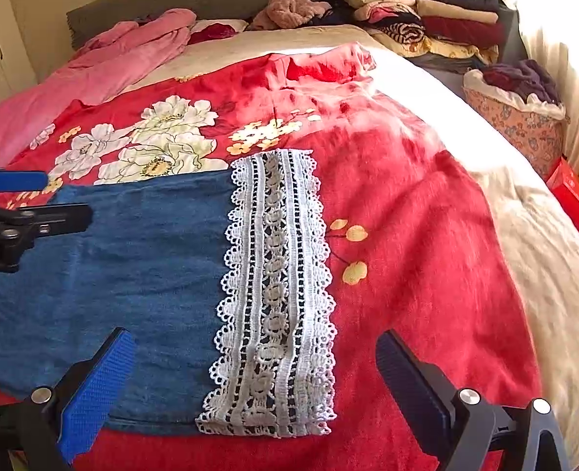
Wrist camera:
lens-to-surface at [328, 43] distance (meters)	0.912
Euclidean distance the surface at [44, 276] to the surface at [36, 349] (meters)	0.076
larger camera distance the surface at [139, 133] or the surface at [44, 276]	surface at [139, 133]
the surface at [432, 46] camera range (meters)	1.206
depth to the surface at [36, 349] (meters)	0.153
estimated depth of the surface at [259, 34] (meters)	1.263
